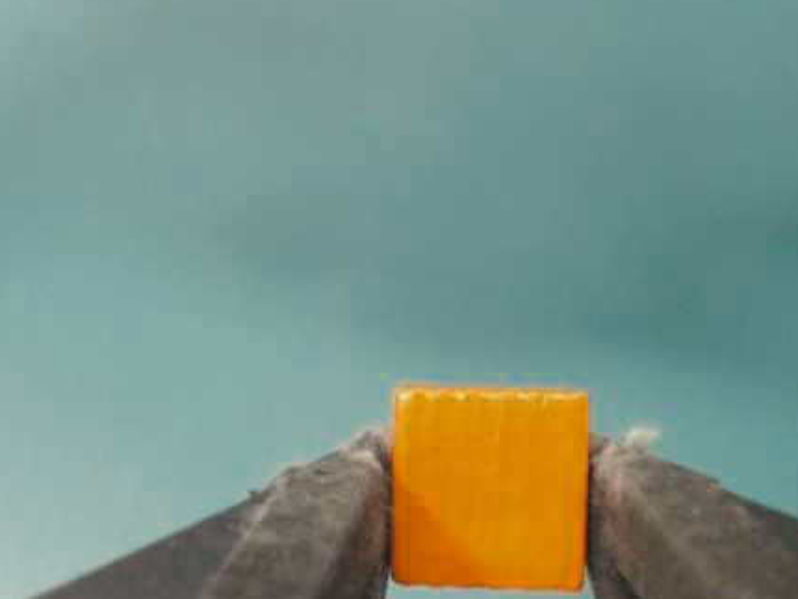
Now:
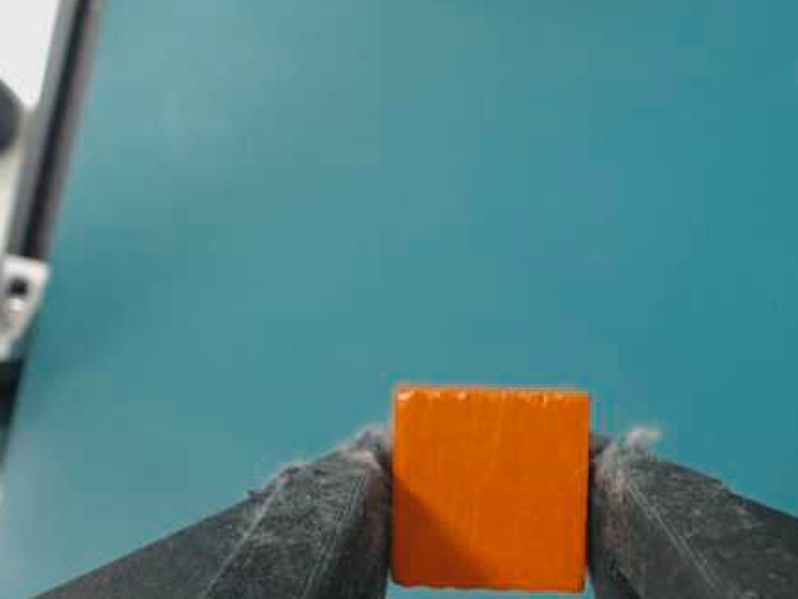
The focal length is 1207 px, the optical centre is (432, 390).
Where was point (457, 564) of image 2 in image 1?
moved
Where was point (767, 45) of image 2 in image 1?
out of view
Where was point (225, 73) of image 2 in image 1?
out of view
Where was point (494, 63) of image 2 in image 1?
out of view
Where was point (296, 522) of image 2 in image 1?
on the gripper
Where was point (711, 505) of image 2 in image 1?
on the gripper
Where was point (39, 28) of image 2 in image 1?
out of view
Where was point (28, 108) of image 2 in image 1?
out of view
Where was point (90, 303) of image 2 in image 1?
out of view
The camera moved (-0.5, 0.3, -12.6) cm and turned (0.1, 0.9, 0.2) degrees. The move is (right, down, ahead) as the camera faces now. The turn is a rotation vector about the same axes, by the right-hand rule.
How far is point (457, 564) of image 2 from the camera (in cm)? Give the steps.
Match in image 1: it moved, so can't triangulate
Depth ~ 13.8 cm
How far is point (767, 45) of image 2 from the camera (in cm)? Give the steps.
Match in image 1: out of view, so can't triangulate
Depth ~ 32.6 cm
